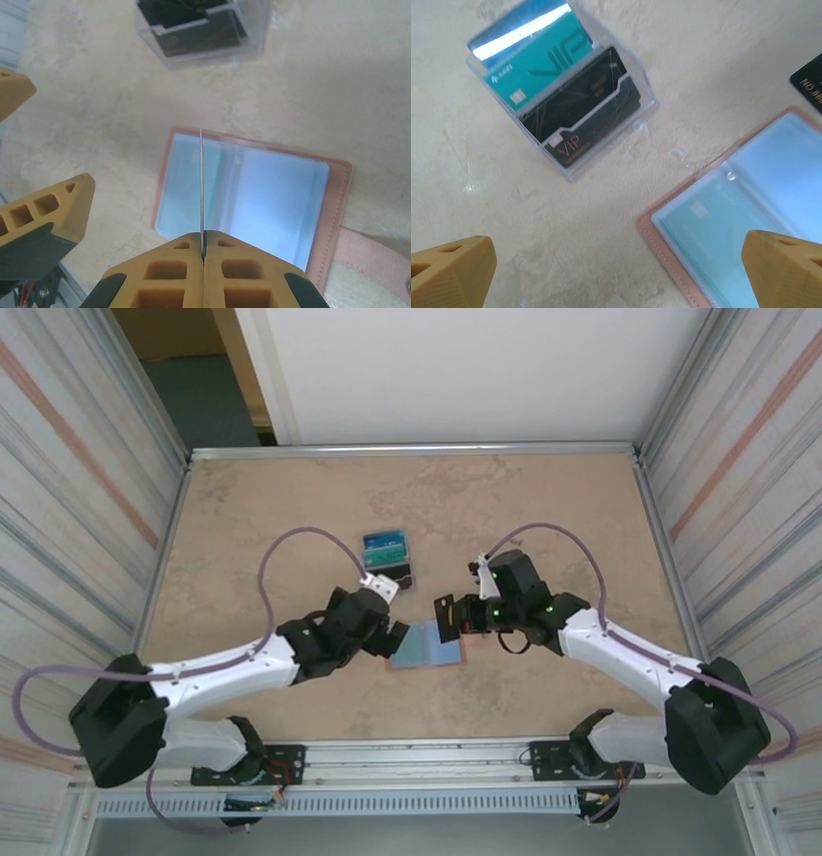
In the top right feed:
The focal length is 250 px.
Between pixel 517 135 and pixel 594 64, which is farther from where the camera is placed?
pixel 517 135

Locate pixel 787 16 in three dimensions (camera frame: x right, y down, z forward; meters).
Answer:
(0.166, -0.130, 0.237)

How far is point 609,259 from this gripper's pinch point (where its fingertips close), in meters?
0.106

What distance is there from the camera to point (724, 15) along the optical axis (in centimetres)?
25.0

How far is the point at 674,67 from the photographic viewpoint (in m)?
0.239

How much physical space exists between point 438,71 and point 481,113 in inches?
3.81

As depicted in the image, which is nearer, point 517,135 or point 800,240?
point 800,240

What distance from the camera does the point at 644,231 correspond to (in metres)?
0.190

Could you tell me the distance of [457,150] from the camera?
25.0 centimetres

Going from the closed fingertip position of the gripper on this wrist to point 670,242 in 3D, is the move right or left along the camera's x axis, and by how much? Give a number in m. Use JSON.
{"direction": "right", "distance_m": 0.039}

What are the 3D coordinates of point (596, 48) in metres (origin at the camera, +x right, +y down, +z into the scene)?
(-0.013, -0.081, 0.194)

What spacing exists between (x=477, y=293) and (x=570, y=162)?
0.131 meters

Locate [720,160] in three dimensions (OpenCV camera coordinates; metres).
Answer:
(0.085, 0.006, 0.199)

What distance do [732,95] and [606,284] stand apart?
18.6 centimetres

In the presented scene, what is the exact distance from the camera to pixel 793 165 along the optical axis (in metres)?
0.183

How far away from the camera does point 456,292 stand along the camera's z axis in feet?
0.242

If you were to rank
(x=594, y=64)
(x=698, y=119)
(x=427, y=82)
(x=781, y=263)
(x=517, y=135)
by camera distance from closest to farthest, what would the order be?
1. (x=781, y=263)
2. (x=594, y=64)
3. (x=698, y=119)
4. (x=517, y=135)
5. (x=427, y=82)

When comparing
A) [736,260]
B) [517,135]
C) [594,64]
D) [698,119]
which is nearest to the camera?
[736,260]

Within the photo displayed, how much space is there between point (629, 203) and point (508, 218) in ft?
0.347

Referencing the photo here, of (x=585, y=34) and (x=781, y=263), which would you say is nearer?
(x=781, y=263)

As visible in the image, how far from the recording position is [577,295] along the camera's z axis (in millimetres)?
183

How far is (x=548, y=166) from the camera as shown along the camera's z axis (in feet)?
0.735

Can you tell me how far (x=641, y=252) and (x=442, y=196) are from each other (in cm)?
19.1

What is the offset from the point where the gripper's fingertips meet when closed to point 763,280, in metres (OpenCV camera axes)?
(0.049, 0.009, -0.011)

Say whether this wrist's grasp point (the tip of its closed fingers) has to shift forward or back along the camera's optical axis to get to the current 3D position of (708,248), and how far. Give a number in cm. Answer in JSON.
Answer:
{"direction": "forward", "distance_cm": 7.6}

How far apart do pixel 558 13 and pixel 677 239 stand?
193 millimetres

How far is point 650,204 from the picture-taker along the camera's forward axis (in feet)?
0.648
